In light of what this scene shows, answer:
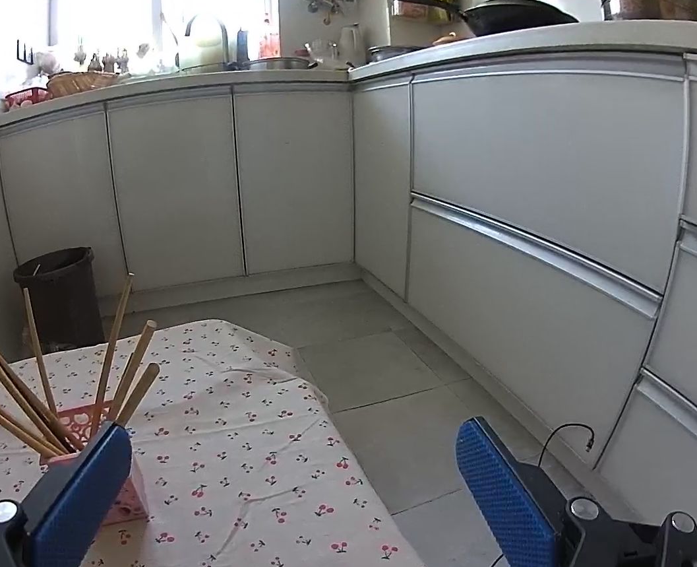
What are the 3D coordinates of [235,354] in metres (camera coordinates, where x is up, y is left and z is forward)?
(-0.104, 0.166, 0.576)

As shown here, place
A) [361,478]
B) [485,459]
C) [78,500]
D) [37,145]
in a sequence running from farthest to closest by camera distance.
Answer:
1. [37,145]
2. [361,478]
3. [485,459]
4. [78,500]

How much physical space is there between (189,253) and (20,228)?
1.995 feet

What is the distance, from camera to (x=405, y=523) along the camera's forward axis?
1.938ft

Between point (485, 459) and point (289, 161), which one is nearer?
point (485, 459)

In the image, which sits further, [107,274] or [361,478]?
[107,274]

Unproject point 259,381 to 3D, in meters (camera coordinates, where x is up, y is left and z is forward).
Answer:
(-0.132, 0.120, 0.533)

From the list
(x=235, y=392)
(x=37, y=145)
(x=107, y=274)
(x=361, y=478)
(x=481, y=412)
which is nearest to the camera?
(x=361, y=478)

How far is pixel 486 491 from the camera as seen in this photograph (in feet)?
0.31

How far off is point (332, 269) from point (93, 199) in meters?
0.88

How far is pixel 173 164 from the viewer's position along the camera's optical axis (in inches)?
45.42

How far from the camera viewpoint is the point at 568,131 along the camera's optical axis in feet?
1.83

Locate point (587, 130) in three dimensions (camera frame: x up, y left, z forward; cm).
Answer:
(23.9, -37.6, 51.9)

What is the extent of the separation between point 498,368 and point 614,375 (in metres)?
0.32

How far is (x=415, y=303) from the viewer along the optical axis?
1.15 m

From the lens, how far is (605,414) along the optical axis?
552 millimetres

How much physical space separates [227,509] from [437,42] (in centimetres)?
153.5

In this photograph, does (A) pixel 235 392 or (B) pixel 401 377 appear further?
(B) pixel 401 377

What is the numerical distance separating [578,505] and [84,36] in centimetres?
213.4

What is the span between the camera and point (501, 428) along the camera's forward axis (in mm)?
809

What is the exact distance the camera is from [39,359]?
0.30m

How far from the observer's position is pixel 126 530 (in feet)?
0.94

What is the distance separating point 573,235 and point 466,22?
730 mm
